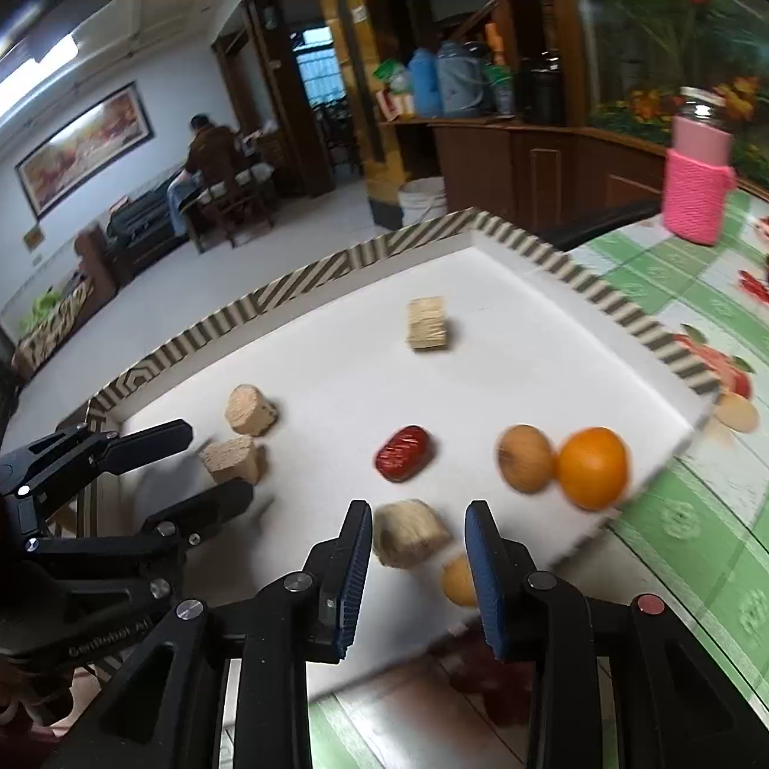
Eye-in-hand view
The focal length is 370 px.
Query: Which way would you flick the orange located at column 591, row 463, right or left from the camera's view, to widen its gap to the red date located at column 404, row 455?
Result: Right.
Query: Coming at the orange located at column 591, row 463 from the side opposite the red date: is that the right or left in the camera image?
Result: Right.
